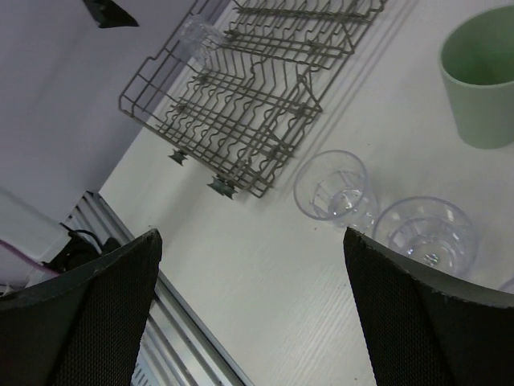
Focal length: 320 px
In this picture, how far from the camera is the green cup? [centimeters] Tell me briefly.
The green cup sits about 30.7cm away.
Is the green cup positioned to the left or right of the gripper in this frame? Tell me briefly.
The green cup? right.
